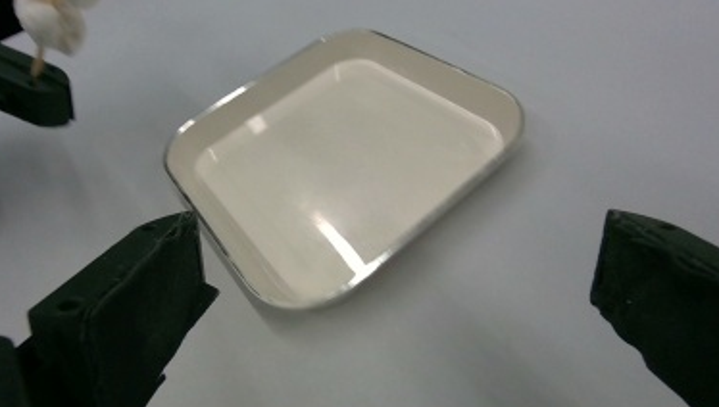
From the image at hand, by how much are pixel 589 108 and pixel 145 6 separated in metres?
0.42

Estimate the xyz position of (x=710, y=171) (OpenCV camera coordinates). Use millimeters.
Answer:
(147, -13, 174)

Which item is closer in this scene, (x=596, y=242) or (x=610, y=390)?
(x=610, y=390)

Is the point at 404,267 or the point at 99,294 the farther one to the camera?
the point at 404,267

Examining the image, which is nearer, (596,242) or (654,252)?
(654,252)

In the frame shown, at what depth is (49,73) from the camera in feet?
0.62

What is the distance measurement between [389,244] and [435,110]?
3.44 inches

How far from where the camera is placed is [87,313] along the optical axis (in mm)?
58

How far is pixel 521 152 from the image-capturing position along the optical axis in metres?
0.20

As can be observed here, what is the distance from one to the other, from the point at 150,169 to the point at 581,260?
235 millimetres

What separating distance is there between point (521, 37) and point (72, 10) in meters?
0.23

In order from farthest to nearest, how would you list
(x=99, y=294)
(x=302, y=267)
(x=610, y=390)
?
(x=302, y=267) → (x=610, y=390) → (x=99, y=294)

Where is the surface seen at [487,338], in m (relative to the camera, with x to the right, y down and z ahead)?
(0.046, 0.049, 0.152)

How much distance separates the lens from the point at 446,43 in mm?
268

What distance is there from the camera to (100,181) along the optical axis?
0.26m

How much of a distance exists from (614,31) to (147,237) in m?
0.27

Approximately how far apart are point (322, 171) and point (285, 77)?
8.0 cm

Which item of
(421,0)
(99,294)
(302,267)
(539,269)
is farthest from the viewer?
(421,0)

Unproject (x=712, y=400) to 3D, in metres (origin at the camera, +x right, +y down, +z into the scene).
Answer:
(0.056, 0.032, 0.067)

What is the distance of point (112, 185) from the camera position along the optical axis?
252 mm

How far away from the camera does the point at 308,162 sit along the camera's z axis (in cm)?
22.4

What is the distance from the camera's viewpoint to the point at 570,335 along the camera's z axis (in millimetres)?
147

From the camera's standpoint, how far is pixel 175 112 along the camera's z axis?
0.29 metres
